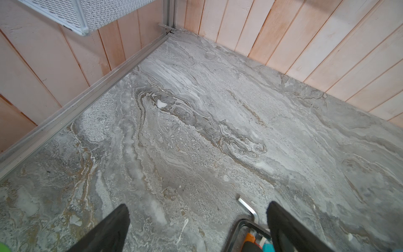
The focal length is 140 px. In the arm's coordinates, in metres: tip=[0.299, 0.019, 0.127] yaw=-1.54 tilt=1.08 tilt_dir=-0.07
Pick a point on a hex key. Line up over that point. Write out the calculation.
Hex key: at (247, 206)
Spot straight below the gripper: (179, 223)
Gap right in the picture ≈ 0.104 m
Gap up in the picture ≈ 0.020 m
Picture right, in the arm's axes = (cos(yaw), sin(yaw)) = (cos(-1.54), sin(-1.54)) = (0.031, -1.000)
Picture up, in the arm's axes = (-sin(yaw), cos(yaw)) = (1.000, 0.031)
Move = gap right × picture right + gap up × picture up = 0.104 × (0.031, -1.000) + 0.020 × (1.000, 0.031) = (0.023, -0.103) m
New position = tip + move = (0.299, 0.019) + (0.023, -0.103) = (0.322, -0.084) m
Distance to move = √(0.023² + (-0.103)²) = 0.106 m
Lined up before moving (within 0.02 m)? 0.106 ≥ 0.02, so no
